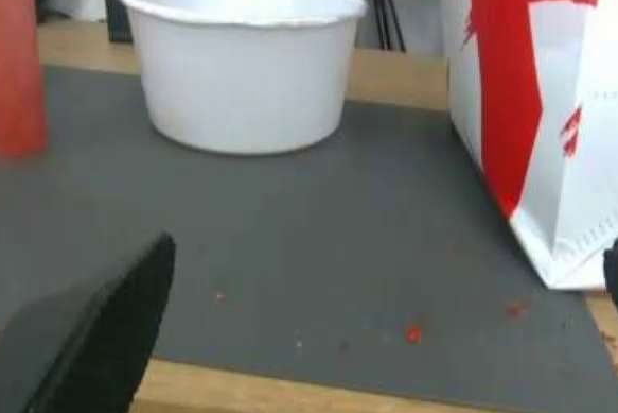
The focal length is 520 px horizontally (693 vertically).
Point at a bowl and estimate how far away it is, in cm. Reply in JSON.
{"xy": [244, 54], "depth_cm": 41.2}
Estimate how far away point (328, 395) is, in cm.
24.7
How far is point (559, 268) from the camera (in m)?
0.326
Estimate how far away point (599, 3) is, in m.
0.280
